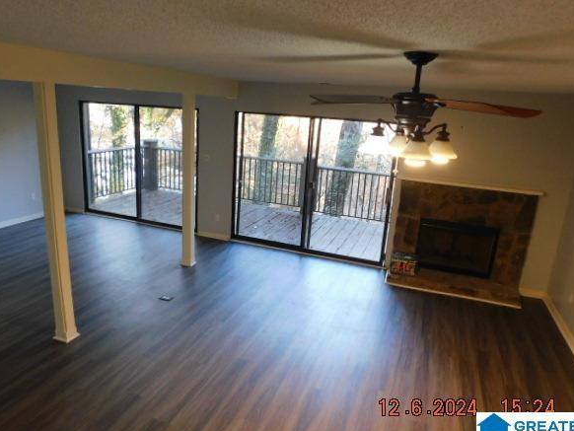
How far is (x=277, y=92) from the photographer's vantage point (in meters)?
5.39

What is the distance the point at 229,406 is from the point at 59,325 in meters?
1.63

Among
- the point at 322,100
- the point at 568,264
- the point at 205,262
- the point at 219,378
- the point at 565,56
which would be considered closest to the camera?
the point at 565,56

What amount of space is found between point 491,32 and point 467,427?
8.29 ft

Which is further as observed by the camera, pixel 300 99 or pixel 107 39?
pixel 300 99

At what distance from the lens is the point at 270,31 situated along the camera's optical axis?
1.58 meters

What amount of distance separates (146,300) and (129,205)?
3.22 meters

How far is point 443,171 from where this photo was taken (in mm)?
4903

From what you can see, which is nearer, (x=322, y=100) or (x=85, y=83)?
(x=322, y=100)

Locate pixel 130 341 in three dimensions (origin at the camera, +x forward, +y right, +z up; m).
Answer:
(3.45, -1.31, -1.06)

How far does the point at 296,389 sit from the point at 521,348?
7.13 feet

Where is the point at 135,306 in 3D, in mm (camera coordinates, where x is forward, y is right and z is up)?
(4027, -1479, -886)

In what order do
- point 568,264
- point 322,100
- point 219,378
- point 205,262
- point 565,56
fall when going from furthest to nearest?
point 205,262 > point 568,264 > point 219,378 > point 322,100 > point 565,56

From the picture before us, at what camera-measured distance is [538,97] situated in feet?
14.5

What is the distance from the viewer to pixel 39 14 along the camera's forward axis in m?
1.50

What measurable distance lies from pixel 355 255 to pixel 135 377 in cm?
339

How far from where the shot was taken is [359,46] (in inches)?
72.7

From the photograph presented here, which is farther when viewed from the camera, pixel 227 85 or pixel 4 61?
pixel 227 85

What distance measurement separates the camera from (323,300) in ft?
14.6

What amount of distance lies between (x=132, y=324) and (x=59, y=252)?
0.92 meters

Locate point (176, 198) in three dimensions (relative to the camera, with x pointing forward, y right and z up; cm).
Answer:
(702, -188, 28)

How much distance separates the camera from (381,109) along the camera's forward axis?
4.94m

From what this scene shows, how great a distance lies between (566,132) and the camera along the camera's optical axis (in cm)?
444
